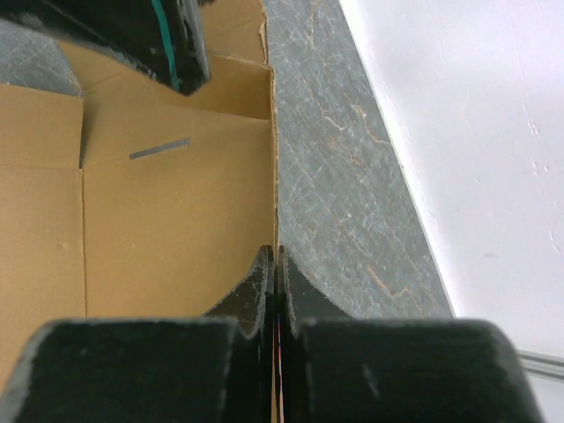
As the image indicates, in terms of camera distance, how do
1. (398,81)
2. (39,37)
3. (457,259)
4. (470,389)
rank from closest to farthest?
(470,389), (39,37), (398,81), (457,259)

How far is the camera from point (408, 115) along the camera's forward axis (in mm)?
557

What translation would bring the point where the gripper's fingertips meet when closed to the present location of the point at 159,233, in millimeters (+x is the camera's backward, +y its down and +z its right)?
(-84, -4, -80)

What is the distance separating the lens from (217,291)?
20.8 centimetres

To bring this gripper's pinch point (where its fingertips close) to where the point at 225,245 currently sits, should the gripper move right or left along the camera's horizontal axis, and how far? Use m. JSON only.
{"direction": "left", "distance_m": 0.031}

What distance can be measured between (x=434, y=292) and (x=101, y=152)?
0.57 metres

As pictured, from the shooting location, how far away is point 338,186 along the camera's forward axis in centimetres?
47.1

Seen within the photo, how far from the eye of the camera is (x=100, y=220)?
0.859 feet

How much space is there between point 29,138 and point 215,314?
0.25m

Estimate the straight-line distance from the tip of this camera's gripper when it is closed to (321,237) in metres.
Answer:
0.30

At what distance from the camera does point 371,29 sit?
53.0 cm

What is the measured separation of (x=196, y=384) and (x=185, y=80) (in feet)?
0.33

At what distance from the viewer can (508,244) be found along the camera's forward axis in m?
0.55

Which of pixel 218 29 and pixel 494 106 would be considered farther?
pixel 494 106

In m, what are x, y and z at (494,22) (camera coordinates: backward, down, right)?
(-0.431, -0.240, 0.271)

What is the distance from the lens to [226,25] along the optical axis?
0.651 ft

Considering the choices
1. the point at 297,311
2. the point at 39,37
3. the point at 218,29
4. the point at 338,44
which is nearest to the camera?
the point at 297,311

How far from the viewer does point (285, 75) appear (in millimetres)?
428

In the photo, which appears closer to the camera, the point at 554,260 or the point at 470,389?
the point at 470,389

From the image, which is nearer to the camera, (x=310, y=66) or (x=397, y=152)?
(x=310, y=66)

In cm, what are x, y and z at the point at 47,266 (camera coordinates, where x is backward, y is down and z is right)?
(-25.4, 4.1, -17.4)

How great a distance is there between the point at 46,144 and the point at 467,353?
30.2cm

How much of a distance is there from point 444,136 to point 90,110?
0.49m

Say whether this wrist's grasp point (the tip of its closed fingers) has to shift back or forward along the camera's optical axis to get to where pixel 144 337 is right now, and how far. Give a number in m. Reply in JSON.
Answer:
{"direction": "back", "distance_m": 0.116}

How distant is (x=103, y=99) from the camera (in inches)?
10.37

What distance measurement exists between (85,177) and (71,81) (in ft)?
0.27

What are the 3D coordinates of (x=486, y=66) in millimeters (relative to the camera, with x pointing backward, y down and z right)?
(-458, -195, 277)
